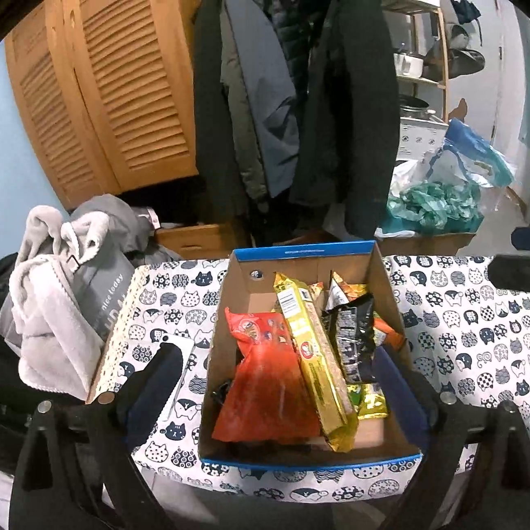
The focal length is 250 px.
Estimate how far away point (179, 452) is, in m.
0.28
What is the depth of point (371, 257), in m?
0.38
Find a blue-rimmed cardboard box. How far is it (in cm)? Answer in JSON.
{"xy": [302, 249], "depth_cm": 37.9}
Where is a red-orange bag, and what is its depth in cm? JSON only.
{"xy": [268, 375], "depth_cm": 21.7}
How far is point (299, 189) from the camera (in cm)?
67.1
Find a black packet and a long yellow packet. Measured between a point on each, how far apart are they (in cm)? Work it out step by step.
Black packet: pixel (353, 334), depth ≈ 26.5 cm
Long yellow packet: pixel (314, 358), depth ≈ 25.2 cm
Difference across the image ≈ 5.1 cm
Depth difference = 26.5 - 25.2 = 1.3 cm
Straight-line distance = √(difference across the image² + depth difference²) = √(5.1² + 1.3²) = 5.3 cm
